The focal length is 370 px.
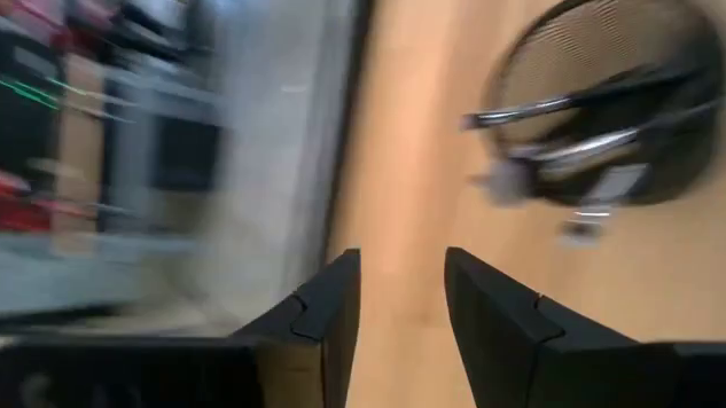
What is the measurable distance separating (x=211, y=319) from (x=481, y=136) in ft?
9.906

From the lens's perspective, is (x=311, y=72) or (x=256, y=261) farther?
(x=256, y=261)

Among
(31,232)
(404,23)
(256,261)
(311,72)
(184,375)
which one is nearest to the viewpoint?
(184,375)

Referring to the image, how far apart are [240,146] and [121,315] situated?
1.950 metres

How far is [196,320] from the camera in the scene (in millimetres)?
3018

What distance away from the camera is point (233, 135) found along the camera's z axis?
282.1 centimetres

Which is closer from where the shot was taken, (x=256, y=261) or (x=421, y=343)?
(x=421, y=343)

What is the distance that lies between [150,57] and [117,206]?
124.2 centimetres

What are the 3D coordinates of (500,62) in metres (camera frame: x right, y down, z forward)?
(0.102, -0.105, 0.276)

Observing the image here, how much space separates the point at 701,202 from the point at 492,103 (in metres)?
0.142

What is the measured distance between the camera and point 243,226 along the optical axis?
2593 millimetres

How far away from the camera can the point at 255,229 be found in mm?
2478

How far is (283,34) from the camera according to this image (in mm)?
2358

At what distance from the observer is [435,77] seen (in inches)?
12.86

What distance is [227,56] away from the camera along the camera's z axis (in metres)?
2.992

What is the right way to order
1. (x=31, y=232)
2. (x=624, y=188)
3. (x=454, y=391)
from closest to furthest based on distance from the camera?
(x=624, y=188) < (x=454, y=391) < (x=31, y=232)

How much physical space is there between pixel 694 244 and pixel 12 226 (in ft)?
11.744

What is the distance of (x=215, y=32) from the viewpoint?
3.152 metres

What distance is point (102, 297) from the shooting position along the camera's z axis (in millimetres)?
3136

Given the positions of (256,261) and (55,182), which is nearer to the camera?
(256,261)

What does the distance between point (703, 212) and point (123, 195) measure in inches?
128.16

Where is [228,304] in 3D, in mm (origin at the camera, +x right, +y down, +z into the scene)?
(-975, 729, 2693)

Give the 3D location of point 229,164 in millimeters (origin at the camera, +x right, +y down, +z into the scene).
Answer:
(-1014, -301, 2841)
